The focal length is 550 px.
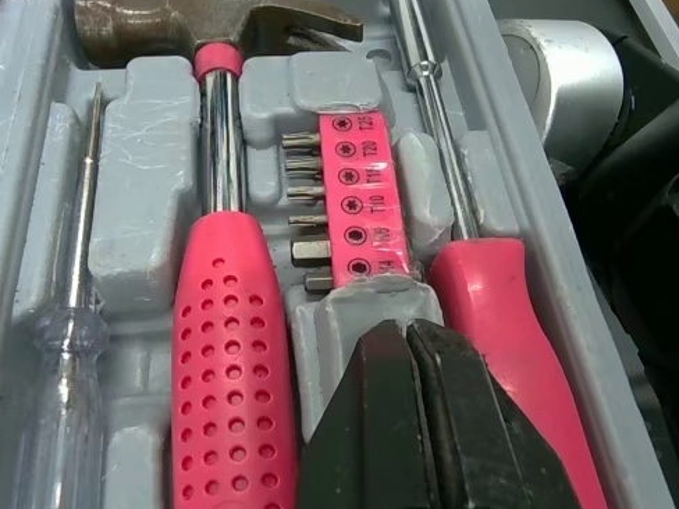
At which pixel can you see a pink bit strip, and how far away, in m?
(352, 199), 0.119 m

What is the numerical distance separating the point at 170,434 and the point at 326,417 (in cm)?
3.9

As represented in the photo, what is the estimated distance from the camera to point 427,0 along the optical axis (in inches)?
6.37

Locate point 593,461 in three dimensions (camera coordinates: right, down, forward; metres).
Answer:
(0.044, 0.036, 0.092)

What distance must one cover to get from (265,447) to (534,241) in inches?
2.67

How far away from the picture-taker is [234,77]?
13.7cm

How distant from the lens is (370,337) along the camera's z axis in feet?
0.29

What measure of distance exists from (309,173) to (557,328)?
6.4cm

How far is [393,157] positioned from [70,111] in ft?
0.24

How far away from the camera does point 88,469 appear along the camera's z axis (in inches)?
3.67

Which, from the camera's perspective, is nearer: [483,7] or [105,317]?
[105,317]

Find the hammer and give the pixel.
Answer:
(224, 365)

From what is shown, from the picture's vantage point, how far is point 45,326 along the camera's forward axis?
0.337ft

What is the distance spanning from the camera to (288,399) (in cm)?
9.8

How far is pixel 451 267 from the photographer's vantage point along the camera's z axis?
108 millimetres

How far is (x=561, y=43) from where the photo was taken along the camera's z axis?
238 mm

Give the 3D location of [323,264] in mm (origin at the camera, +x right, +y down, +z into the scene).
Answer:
(-3, 2, 116)

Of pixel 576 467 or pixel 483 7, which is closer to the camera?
pixel 576 467

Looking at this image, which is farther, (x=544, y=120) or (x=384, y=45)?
(x=544, y=120)
